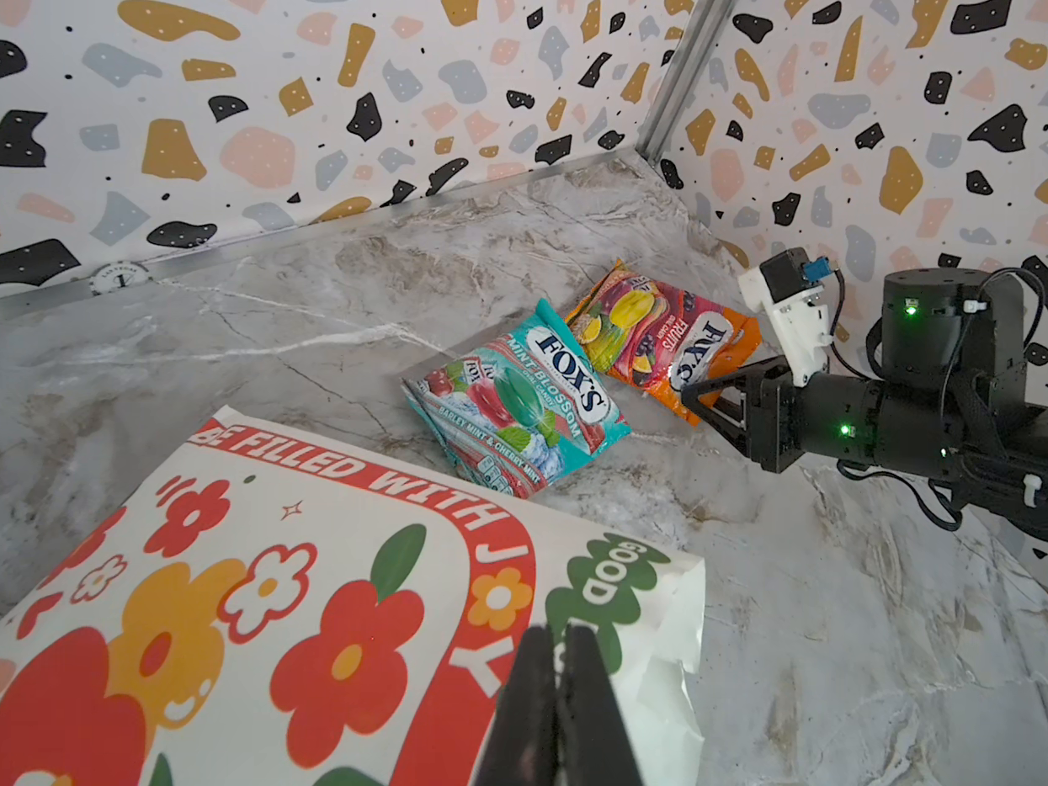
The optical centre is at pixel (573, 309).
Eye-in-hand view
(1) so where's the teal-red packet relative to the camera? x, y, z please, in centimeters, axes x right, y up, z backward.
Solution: (-3.7, -4.7, -43.4)
